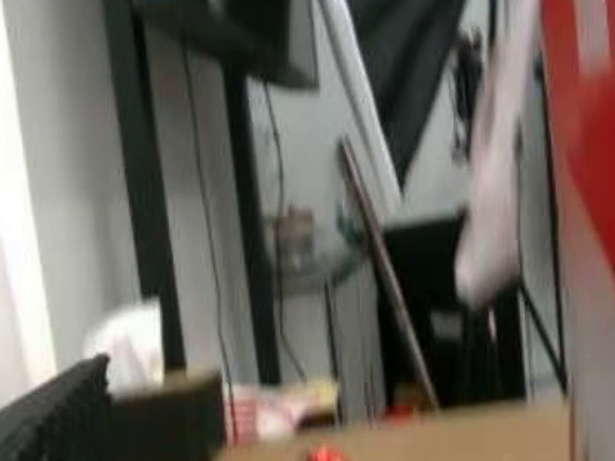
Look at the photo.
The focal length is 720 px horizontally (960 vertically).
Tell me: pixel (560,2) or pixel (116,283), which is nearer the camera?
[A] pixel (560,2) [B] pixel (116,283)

[A] pixel (560,2)

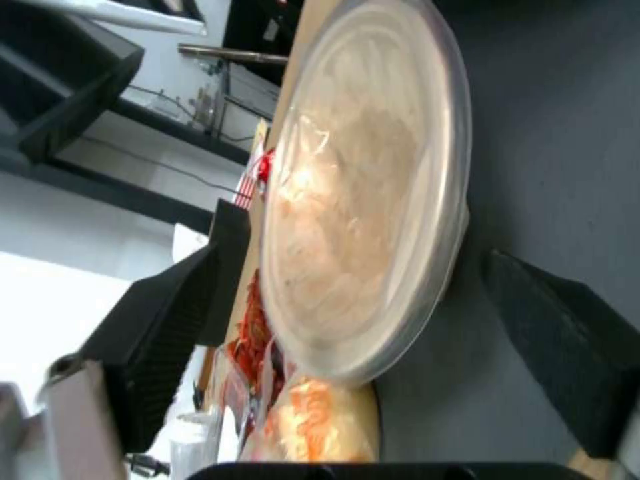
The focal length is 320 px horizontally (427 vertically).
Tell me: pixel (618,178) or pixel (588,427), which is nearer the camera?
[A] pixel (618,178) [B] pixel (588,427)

[B] pixel (588,427)

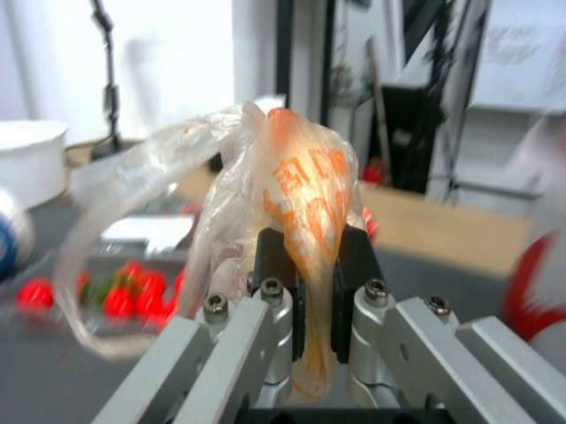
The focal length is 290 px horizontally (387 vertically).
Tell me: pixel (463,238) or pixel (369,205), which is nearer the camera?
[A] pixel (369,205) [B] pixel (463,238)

[B] pixel (463,238)

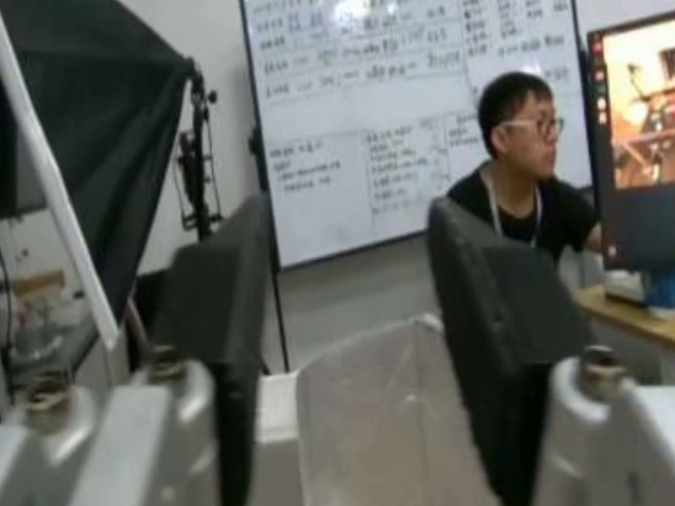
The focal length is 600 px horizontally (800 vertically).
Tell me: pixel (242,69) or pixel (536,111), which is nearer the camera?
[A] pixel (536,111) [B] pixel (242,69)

[A] pixel (536,111)

